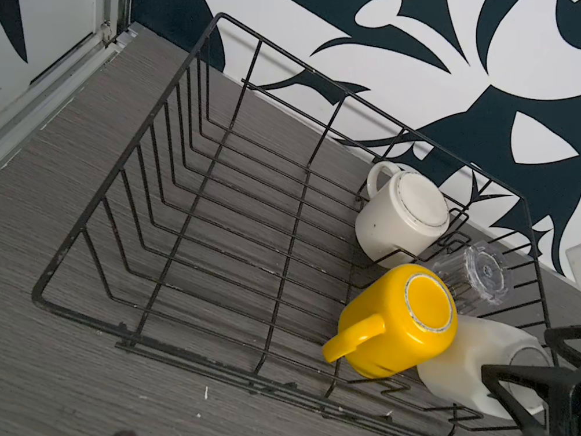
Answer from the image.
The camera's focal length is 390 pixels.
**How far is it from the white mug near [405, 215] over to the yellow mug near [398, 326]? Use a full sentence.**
In the real scene, the white mug near [405, 215] and the yellow mug near [398, 326] are separated by 13.3 cm, point to point.

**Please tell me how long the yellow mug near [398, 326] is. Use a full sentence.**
A ruler laid along the yellow mug near [398, 326] would read about 11.4 cm.

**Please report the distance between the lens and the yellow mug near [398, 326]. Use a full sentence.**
The estimated depth of the yellow mug near [398, 326] from the camera is 31.8 cm.

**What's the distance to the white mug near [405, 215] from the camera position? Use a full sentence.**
As far as I can tell, the white mug near [405, 215] is 41.3 cm from the camera.

